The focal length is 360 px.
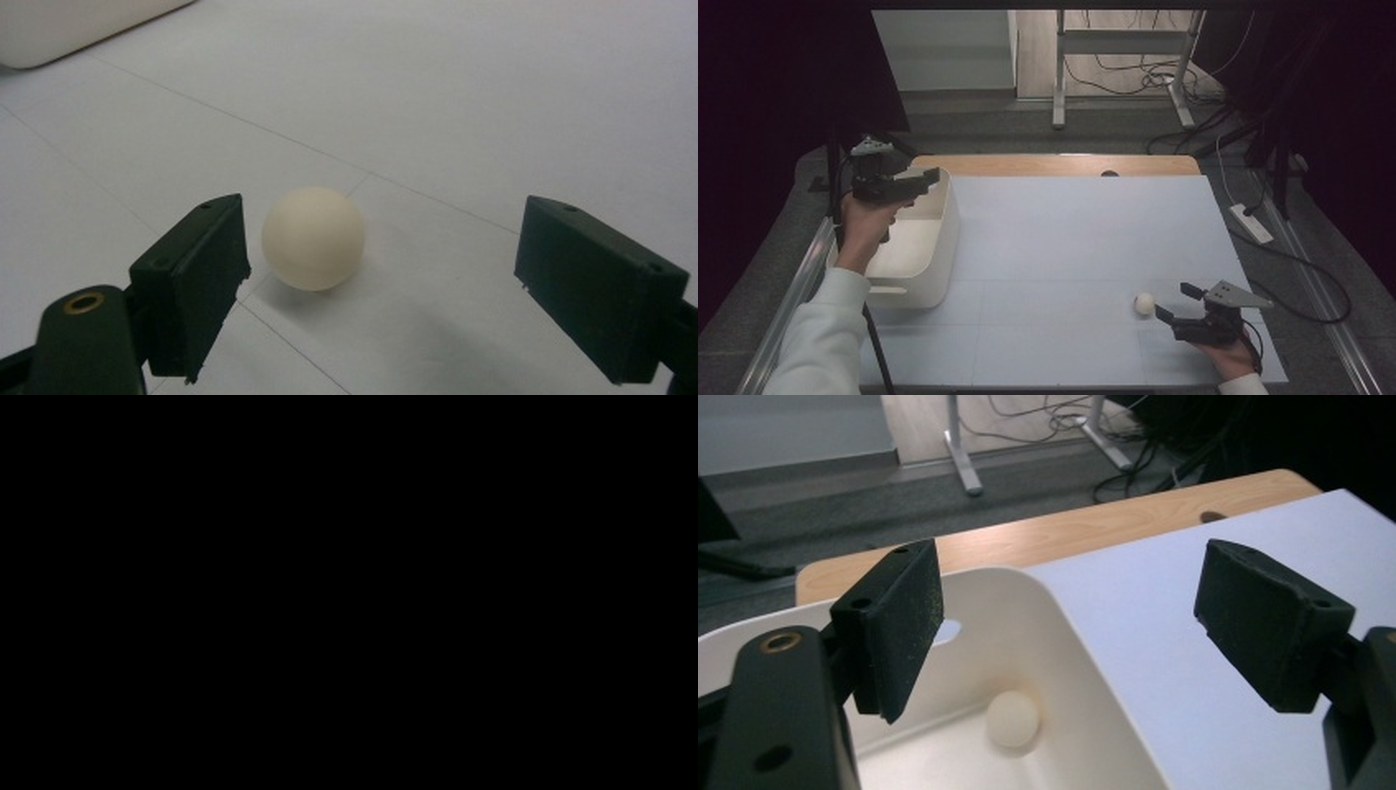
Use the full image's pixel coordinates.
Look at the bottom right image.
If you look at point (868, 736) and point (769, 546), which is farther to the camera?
point (769, 546)

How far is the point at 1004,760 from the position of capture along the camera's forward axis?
271 millimetres

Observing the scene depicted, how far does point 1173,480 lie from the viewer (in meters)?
1.597

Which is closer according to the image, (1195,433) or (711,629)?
(711,629)

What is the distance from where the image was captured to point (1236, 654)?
0.310 feet

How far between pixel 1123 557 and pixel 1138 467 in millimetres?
1615

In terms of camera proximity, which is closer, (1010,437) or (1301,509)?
(1301,509)

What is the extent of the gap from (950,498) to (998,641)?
1451 mm

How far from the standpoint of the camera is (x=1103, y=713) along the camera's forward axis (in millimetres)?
171

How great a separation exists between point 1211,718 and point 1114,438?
6.743ft

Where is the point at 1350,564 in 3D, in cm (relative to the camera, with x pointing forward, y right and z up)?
(47.1, 40.4, 3.6)

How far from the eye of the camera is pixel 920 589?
0.095m

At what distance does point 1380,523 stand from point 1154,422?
1.635m

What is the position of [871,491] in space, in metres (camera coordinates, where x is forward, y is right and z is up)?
(1.543, -0.760, 0.441)

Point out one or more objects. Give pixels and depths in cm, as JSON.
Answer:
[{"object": "cream ball", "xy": [1013, 720], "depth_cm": 28.5}]

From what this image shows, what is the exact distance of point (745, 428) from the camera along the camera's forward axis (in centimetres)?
135.2

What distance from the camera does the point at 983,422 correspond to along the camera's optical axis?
2040 mm

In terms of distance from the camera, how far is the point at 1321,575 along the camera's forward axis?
450 millimetres
